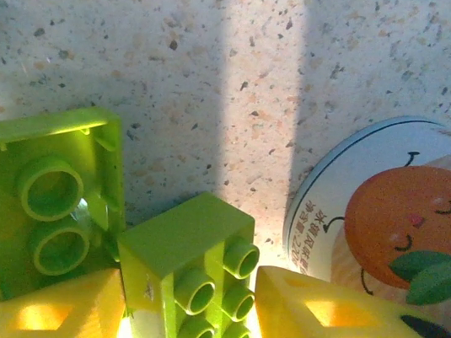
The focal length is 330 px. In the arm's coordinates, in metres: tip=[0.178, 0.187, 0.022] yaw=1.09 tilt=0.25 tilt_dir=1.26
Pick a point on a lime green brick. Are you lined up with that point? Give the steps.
Lime green brick: pixel (185, 250)
Going straight down, the gripper lands at: (187, 283)
Offset right in the image ≈ -0.003 m
Offset up in the image ≈ 0.019 m
Image right, in the arm's axes = (cos(yaw), sin(yaw)) = (cos(1.09), sin(1.09)) = (0.462, 0.887)
Image up, in the arm's axes = (-sin(yaw), cos(yaw)) = (-0.887, 0.462)
Move = offset right · image right + offset up · image up = -0.003 · (0.462, 0.887) + 0.019 · (-0.887, 0.462) = (-0.018, 0.006) m
New position = tip + move = (0.178, 0.187) + (-0.018, 0.006) = (0.160, 0.193) m
Length of the move = √((-0.018)² + 0.006²) = 0.019 m
Lined up (within 0.02 m)? 0.019 < 0.02, so yes
